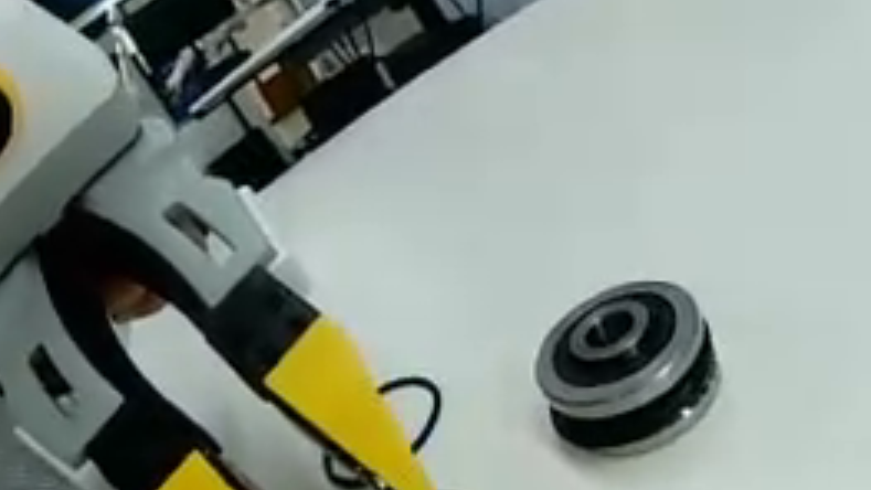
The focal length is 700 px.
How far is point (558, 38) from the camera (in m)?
0.54
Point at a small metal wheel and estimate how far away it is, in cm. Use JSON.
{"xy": [624, 372], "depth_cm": 15.3}
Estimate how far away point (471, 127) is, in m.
0.44
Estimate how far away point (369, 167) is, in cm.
50.3
